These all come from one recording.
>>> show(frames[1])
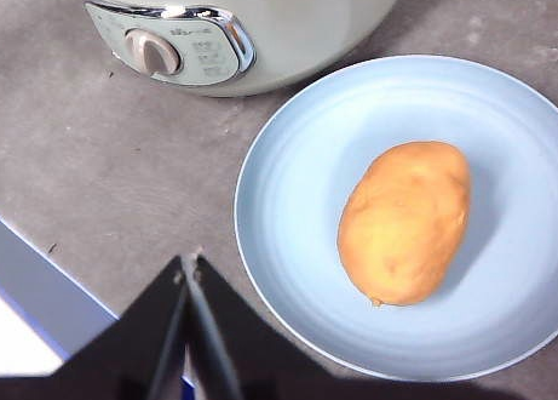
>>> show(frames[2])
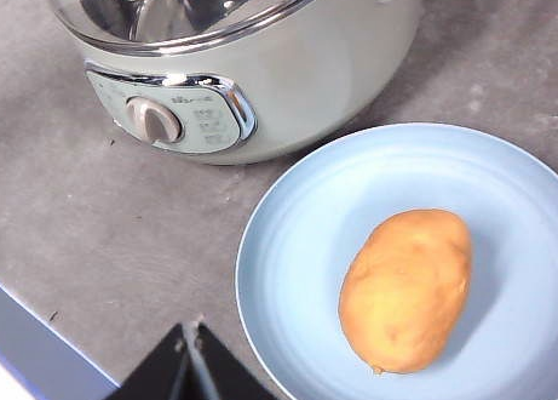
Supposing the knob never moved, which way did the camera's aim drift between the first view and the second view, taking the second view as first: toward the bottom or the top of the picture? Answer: the bottom
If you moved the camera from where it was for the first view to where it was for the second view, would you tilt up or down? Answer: up
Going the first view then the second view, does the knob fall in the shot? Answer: yes
